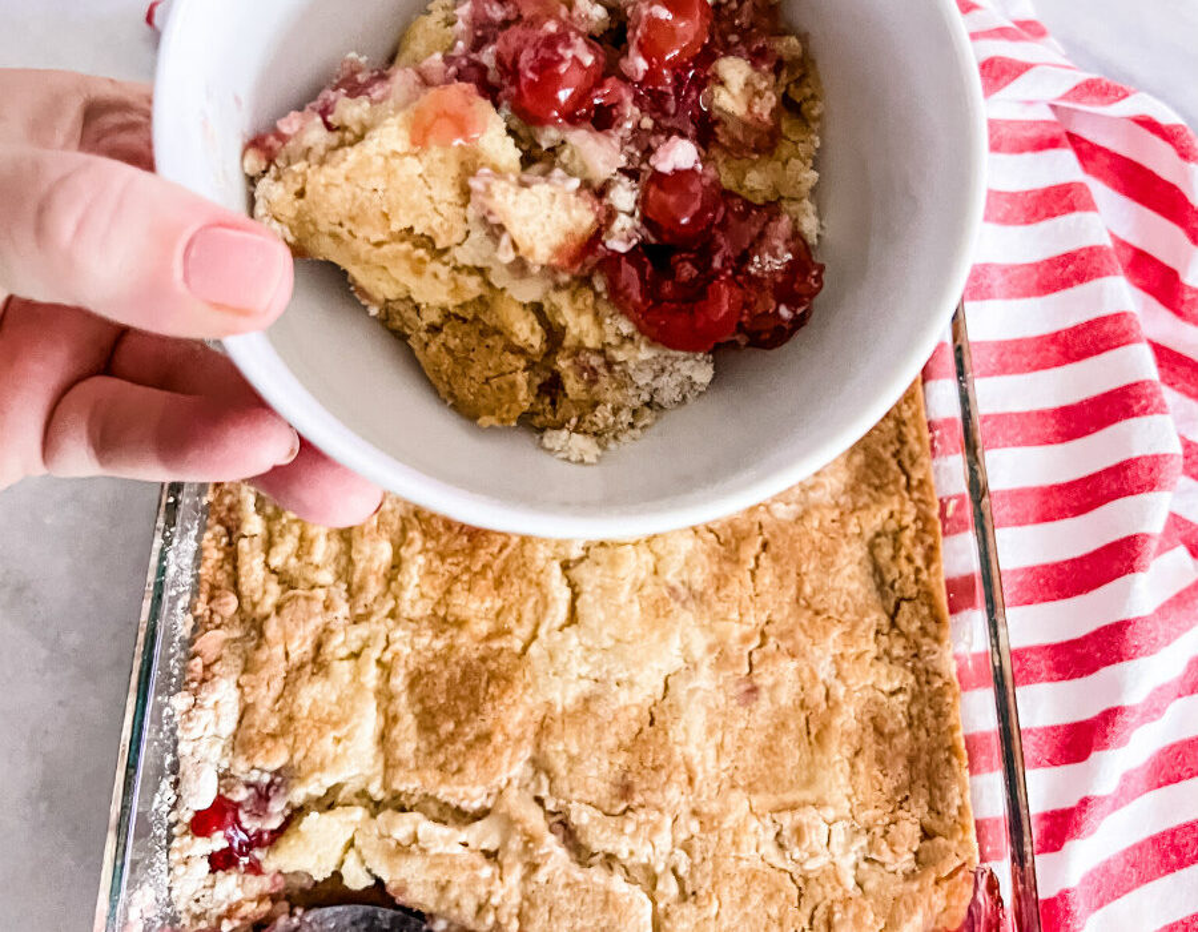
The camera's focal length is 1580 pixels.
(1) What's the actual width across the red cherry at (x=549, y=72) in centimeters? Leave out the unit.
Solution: 1.9
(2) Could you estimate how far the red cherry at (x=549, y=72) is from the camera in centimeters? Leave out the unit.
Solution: 25.5
